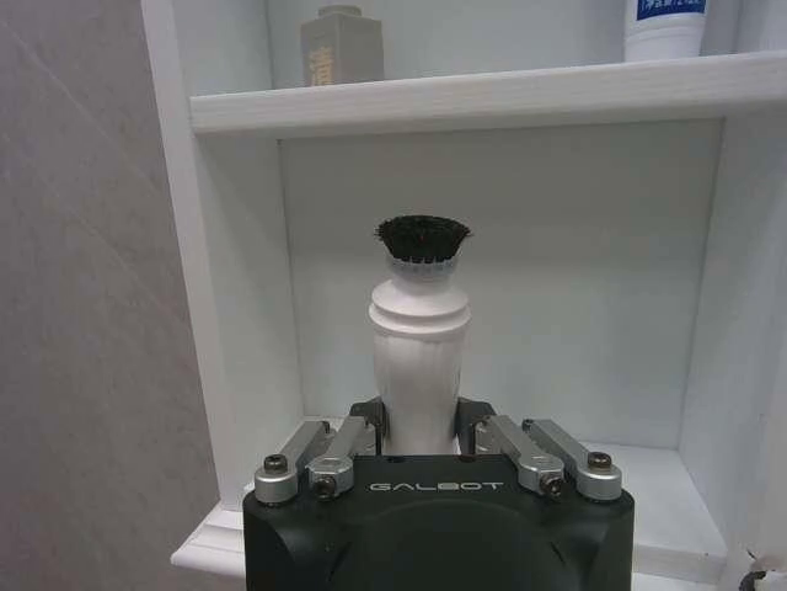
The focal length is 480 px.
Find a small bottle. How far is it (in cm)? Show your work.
Pixel: (342, 42)
Edge pixels: (301, 47), (381, 41)
Size in the image = sqrt((381 - 301)^2 + (47 - 41)^2) = 80 px
Physical size ≈ 4.2 cm
Distance = focal length * physical size / size in the image = 480 * 4.2 / 80 = 25.2 cm
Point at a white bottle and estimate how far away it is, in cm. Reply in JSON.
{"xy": [665, 30], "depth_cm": 21.8}
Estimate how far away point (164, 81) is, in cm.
21.7
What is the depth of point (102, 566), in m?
0.461
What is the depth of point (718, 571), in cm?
23.2
